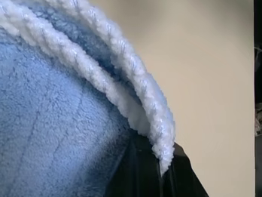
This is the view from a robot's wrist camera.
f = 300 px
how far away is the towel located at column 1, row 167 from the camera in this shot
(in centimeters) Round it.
13 cm

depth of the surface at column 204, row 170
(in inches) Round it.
10 in

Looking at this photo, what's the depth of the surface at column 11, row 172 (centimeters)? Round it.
13 cm

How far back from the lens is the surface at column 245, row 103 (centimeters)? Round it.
30 cm

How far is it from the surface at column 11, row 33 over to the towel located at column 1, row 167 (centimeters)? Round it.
6 cm

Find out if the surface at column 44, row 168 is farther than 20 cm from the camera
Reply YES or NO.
NO

